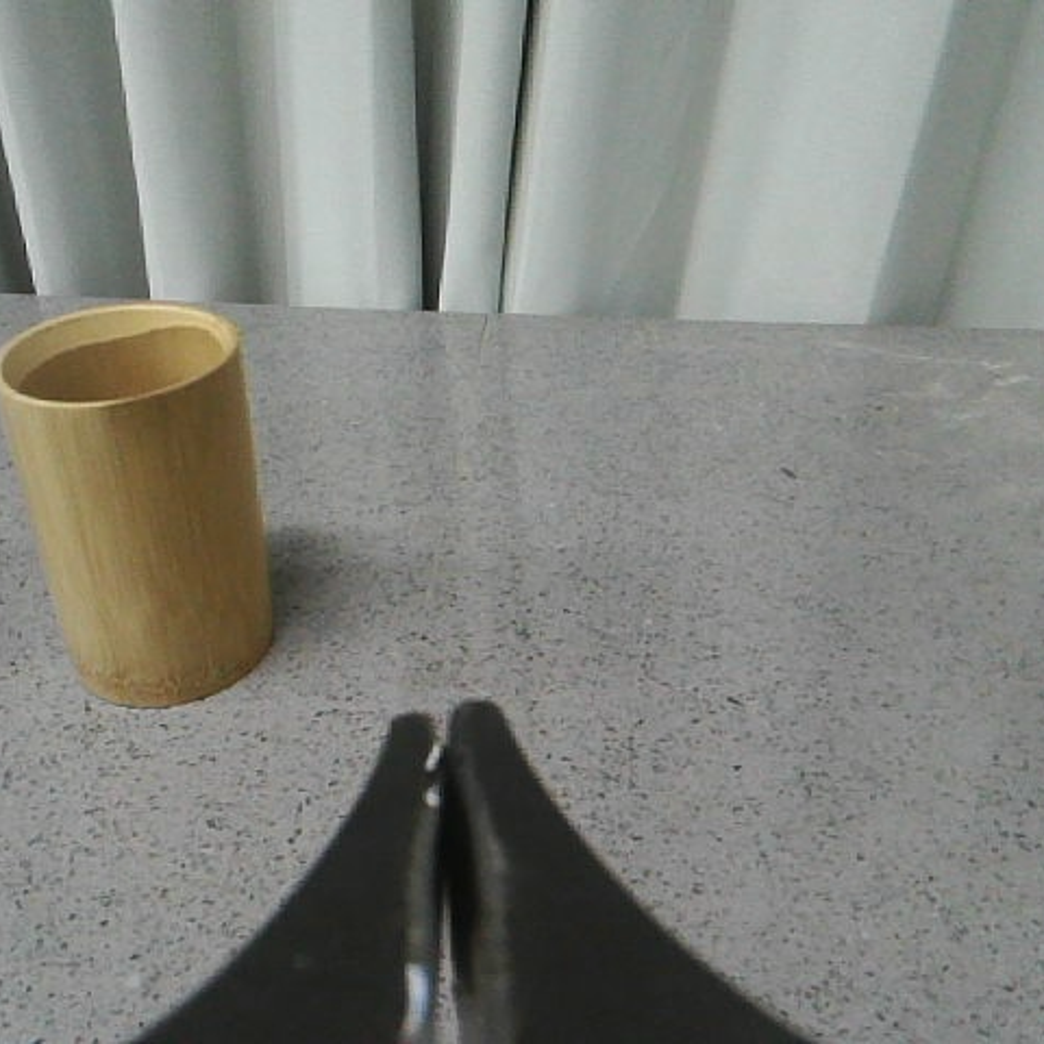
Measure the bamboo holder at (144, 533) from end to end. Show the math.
Actual size ≈ 14.7 cm
Opposite edges: (110, 308), (158, 706)
Size in the image = √((158 − 110)² + (706 − 308)²) = 401 px
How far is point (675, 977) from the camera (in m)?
0.066
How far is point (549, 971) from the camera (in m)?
0.067
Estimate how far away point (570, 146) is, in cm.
64.4
